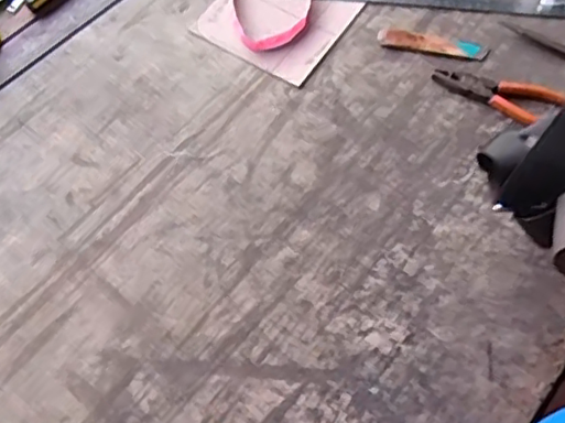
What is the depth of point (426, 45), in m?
0.80
